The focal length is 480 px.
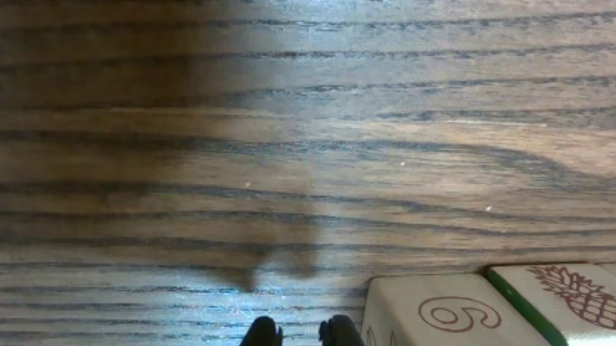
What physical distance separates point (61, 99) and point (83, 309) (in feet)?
0.148

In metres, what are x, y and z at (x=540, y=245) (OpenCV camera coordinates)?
(0.057, 0.018, 0.119)

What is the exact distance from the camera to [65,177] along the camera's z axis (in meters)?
0.089

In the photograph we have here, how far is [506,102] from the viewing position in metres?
0.103

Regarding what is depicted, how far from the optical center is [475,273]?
11.8 centimetres

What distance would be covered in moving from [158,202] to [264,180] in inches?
0.85

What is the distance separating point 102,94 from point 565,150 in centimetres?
10.0

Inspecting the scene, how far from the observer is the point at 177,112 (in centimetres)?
8.9

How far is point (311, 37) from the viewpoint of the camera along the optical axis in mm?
89

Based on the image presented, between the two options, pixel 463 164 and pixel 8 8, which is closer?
pixel 8 8

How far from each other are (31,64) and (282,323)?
7.5 centimetres

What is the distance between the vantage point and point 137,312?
10.2 cm

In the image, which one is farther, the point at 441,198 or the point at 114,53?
the point at 441,198

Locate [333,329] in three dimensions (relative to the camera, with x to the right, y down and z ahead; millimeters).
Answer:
(5, 28, 85)

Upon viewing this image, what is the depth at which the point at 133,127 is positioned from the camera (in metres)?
0.088

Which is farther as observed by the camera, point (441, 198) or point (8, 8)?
point (441, 198)

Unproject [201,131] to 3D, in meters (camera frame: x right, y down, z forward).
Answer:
(-0.021, -0.008, 0.091)

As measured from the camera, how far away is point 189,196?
0.313ft

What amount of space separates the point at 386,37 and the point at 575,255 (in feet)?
0.254

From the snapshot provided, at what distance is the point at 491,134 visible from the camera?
4.14 inches

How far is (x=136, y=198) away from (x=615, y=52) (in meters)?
0.105
